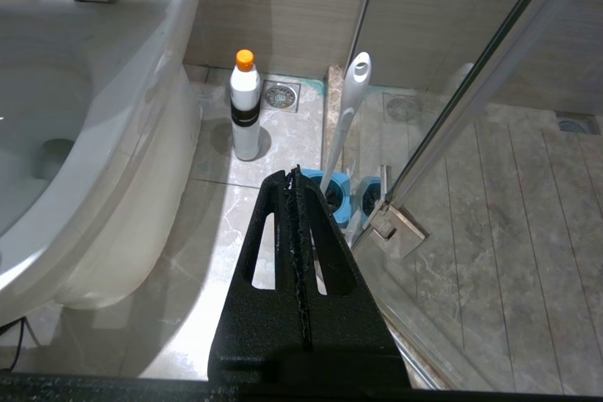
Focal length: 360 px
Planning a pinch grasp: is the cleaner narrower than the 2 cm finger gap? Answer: No
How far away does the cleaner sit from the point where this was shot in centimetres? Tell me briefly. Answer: Depth: 65 cm.
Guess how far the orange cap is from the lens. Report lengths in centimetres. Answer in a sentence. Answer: The camera is 63 cm from the orange cap.
